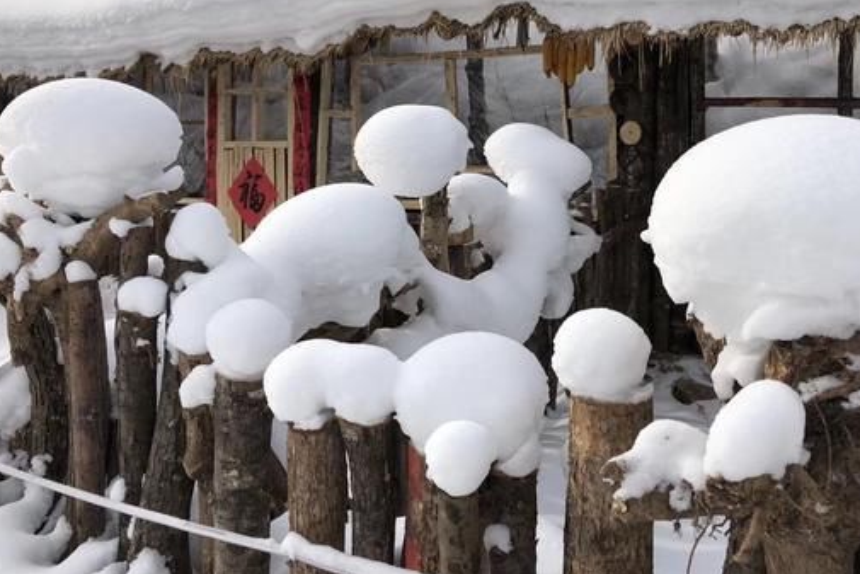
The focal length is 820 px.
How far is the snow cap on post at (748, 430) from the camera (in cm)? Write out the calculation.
Edge pixels: (708, 430), (805, 430)
Real span ≈ 12.5 cm
Apparent span = 805 - 708 = 97 px
Distance = focal length × real span / apparent span = 820 × 12.5 / 97 = 105.7 cm
